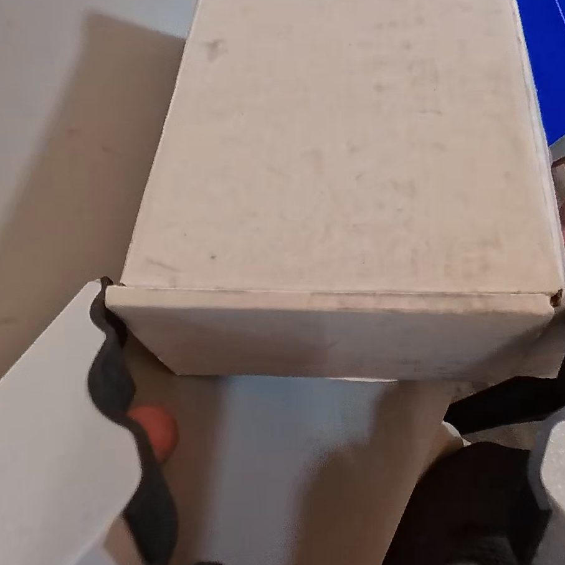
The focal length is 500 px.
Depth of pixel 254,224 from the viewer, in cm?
12.2 cm.
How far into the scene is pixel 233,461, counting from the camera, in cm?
17.0 cm.
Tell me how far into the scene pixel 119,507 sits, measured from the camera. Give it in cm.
6.9 cm.
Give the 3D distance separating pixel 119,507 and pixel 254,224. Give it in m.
0.070 m.
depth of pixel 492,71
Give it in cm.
13.7 cm.
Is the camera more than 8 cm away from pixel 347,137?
Yes.
